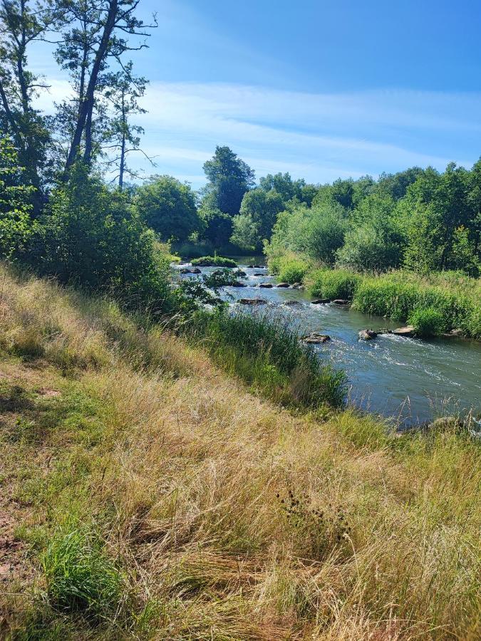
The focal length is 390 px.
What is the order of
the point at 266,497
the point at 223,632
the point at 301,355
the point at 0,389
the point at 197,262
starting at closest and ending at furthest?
the point at 223,632, the point at 266,497, the point at 0,389, the point at 301,355, the point at 197,262

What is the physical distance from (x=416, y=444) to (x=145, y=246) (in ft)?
31.9

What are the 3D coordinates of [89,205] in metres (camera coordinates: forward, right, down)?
(12.48, -4.82, -3.67)

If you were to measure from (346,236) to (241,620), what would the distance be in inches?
1235

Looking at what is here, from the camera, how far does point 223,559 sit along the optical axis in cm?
270

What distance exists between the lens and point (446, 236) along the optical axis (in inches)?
1298

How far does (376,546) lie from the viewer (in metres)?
2.73

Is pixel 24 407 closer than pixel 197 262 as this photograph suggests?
Yes

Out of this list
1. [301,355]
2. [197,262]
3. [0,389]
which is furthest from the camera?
[197,262]

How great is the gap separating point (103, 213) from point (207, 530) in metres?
11.7

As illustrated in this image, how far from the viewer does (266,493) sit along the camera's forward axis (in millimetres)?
3398

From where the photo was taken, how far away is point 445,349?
1541 centimetres

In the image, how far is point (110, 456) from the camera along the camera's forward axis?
12.0 ft

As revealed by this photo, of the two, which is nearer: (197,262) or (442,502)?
(442,502)

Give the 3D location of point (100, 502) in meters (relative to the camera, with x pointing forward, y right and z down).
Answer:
(3.04, -1.09, 1.41)

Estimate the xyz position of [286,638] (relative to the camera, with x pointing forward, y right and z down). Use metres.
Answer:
(2.18, 0.26, 1.77)

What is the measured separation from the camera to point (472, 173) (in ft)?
113

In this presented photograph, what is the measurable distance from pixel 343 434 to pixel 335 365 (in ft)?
21.0

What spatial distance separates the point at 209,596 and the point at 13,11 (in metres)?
23.6

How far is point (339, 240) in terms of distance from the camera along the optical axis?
35.2m

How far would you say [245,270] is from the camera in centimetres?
4188

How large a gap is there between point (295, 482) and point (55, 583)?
2.13 metres

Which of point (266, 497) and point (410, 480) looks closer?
point (266, 497)
